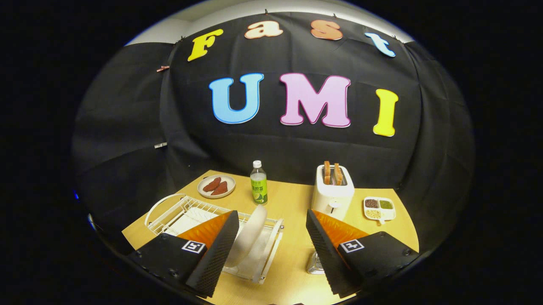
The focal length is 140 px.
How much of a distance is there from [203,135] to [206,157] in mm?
168

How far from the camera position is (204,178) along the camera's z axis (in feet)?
2.232

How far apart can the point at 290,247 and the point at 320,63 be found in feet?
2.912

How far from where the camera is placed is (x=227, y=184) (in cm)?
66.0

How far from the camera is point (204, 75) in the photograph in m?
0.636

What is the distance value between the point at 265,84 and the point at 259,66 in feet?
0.428

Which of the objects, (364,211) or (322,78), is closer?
(364,211)

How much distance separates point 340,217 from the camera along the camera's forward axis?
0.381 m

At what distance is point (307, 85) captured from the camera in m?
0.575

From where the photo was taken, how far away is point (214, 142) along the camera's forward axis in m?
0.774

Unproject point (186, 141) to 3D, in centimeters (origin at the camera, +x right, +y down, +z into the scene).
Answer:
(-57.9, -8.9, 82.6)

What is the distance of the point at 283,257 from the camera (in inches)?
11.38

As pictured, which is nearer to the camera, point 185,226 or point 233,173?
point 185,226

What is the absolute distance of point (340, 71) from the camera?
51.7cm

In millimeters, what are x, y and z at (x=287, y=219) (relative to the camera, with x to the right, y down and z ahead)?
(56, 278, 450)

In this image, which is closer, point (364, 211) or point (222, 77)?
point (364, 211)

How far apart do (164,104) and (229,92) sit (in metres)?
0.535

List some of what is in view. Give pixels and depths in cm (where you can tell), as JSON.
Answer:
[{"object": "white toaster", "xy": [332, 190], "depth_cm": 36.9}, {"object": "small metal basket", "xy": [315, 263]}, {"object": "white plate", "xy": [250, 235]}, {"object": "white wire dish rack", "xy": [182, 214]}, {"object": "green-labelled bottle", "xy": [258, 183], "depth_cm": 48.6}]
